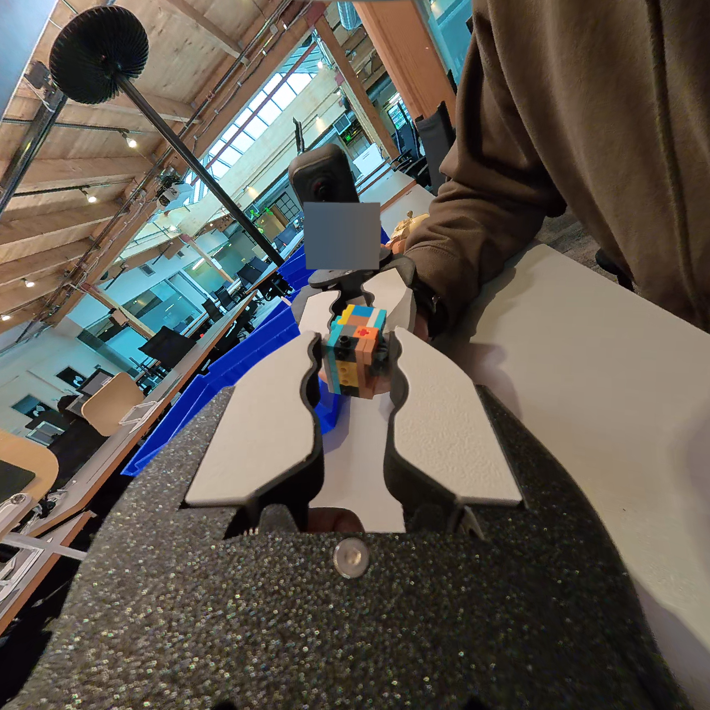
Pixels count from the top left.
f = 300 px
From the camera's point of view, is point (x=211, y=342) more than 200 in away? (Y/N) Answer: N.
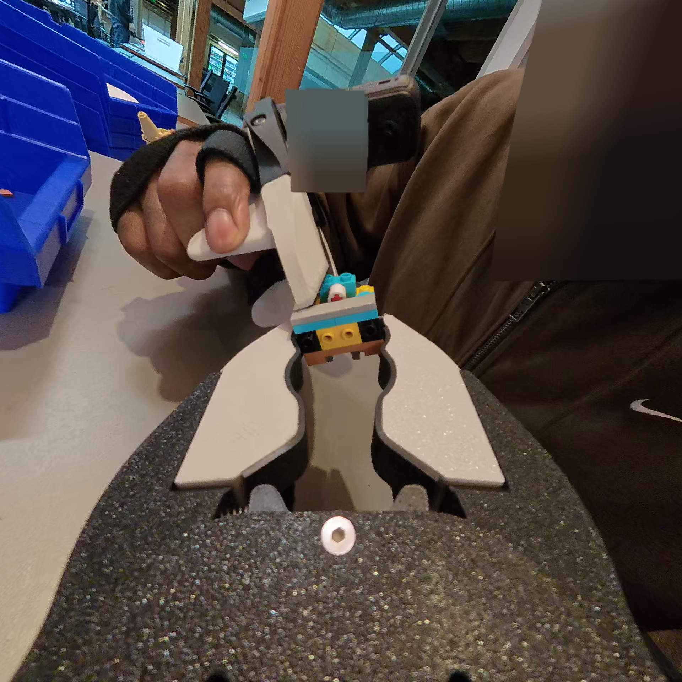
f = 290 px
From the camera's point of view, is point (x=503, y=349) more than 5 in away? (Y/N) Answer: Y.
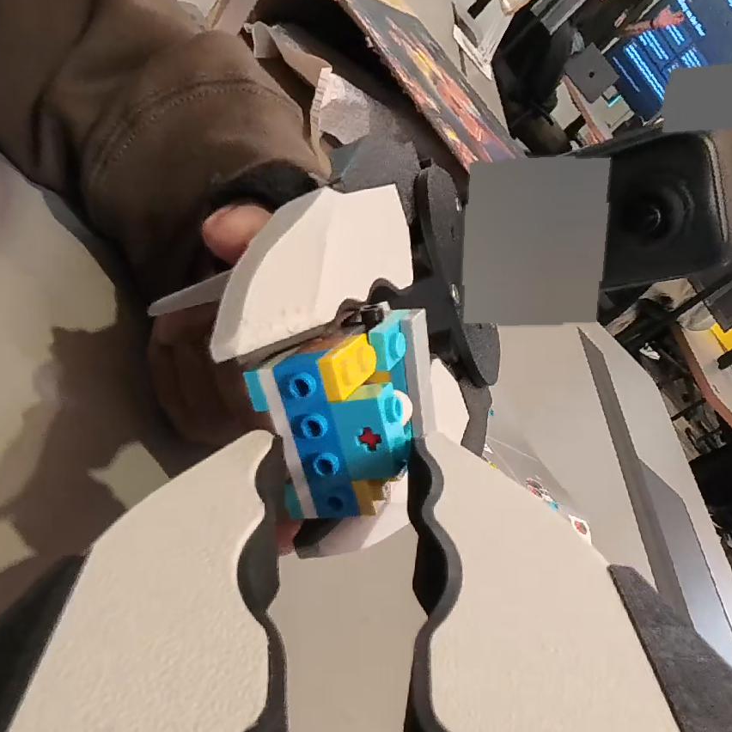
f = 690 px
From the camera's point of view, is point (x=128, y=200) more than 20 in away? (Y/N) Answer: N.
